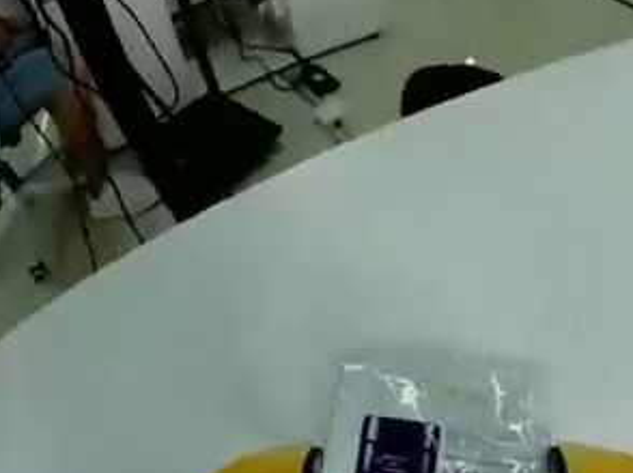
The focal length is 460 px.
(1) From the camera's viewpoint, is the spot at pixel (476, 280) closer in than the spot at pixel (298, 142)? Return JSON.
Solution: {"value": true}
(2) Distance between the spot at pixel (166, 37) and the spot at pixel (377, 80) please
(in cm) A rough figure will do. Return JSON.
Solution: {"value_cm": 77}
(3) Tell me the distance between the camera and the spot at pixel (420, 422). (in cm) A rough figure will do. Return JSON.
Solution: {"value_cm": 12}
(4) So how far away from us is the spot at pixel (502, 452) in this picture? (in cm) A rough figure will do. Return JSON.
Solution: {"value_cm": 11}
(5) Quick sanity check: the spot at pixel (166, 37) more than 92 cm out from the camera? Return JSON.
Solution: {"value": true}
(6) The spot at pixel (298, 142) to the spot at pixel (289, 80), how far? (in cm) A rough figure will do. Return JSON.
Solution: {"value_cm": 38}
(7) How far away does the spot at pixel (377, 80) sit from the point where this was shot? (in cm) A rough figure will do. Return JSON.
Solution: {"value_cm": 156}
